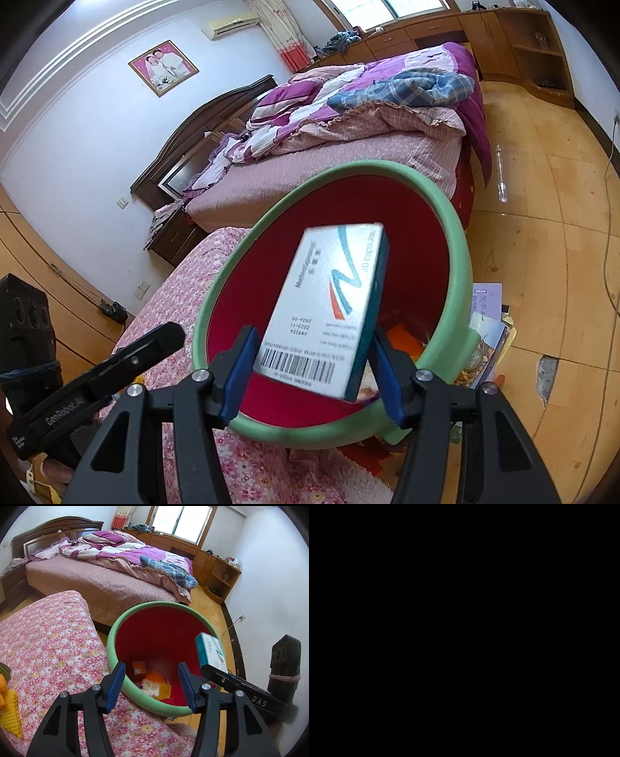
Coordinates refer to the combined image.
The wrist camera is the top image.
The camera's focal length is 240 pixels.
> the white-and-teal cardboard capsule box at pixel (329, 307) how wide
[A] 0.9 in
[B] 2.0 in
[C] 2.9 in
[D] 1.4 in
B
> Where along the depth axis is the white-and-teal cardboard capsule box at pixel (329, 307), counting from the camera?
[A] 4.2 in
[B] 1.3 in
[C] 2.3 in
A
